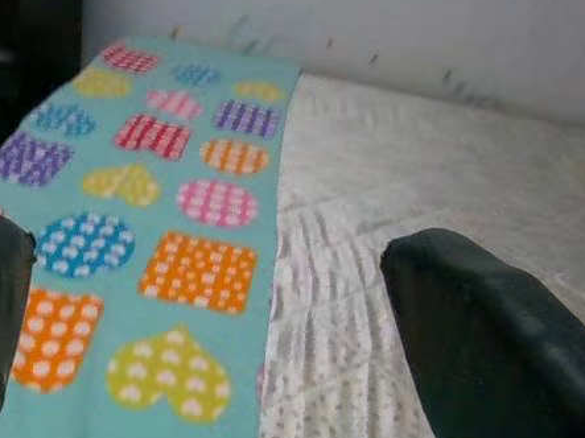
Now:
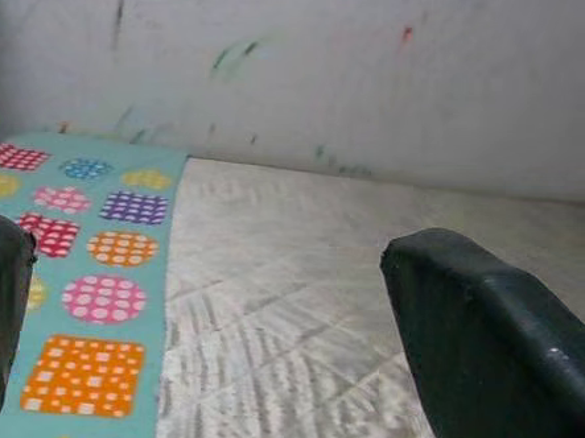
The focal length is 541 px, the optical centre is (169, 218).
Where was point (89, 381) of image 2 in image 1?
[203, 278]
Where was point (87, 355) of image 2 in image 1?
[202, 253]
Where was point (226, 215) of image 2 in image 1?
[340, 135]
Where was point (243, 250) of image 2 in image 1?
[357, 170]
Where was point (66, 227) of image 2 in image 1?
[179, 131]
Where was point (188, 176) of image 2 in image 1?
[300, 91]
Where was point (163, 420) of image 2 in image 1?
[275, 322]
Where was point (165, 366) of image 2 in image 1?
[277, 273]
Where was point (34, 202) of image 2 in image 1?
[147, 104]
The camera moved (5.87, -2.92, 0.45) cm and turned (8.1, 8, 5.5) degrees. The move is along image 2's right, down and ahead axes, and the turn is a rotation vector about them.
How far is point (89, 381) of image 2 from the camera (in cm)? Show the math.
In image 1: (203, 278)
Lens distortion: small
Without the rotation = (203, 278) rotated by (-8.1, -8, -5.5) degrees = (137, 357)
Disparity in x = 137 - 89 = 48 px
Pixels from centre = 137 - 169 = -32 px
Depth = (focal length * move right - pixels from centre * move ahead) / disparity = (541 * 5.87 - (-32) * 0.45) / 48 = (3175.67 - (-14.4)) / 48 = 3190.07 / 48 = 66.5 cm
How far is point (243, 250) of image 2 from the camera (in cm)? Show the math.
In image 1: (357, 170)
Lens distortion: small
Without the rotation = (357, 170) rotated by (-8.1, -8, -5.5) degrees = (274, 233)
Disparity in x = 274 - 243 = 31 px
Pixels from centre = 274 - 169 = 105 px
Depth = (focal length * move right - pixels from centre * move ahead) / disparity = (541 * 5.87 - 105 * 0.45) / 31 = (3175.67 - 47.25) / 31 = 3128.42 / 31 = 100.9 cm
